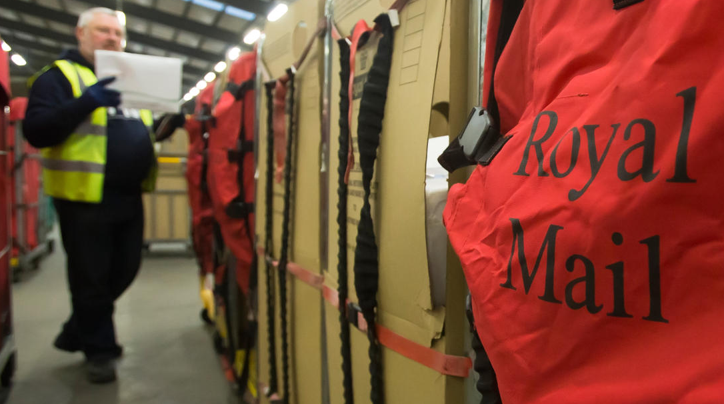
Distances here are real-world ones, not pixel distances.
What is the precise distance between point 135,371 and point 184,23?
843 centimetres

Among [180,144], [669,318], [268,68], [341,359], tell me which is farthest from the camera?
[180,144]

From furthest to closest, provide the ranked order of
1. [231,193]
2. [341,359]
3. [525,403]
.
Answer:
[231,193] → [341,359] → [525,403]

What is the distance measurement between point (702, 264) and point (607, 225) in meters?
0.07

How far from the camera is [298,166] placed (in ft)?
4.41

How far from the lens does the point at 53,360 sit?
2465mm

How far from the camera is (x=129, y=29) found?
10689 millimetres

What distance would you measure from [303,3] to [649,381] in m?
1.19

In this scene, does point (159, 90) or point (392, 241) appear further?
point (159, 90)

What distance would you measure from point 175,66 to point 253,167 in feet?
2.08

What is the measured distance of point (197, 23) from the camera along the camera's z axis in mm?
9329

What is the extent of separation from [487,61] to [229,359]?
79.1 inches

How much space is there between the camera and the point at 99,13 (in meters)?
2.16

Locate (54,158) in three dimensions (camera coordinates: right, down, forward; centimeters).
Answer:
(-130, -18, 203)

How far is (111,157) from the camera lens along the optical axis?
2129 millimetres

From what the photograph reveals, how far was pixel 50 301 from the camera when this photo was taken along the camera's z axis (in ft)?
11.6

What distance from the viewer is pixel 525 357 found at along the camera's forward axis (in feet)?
1.47

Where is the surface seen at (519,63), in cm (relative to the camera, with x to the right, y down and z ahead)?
(18, -16, 58)

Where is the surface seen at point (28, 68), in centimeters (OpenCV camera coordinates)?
(-880, -352, 1264)

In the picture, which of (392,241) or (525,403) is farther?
(392,241)

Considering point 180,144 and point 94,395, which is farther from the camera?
point 180,144

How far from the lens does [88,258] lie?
6.89 feet

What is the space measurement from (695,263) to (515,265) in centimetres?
14
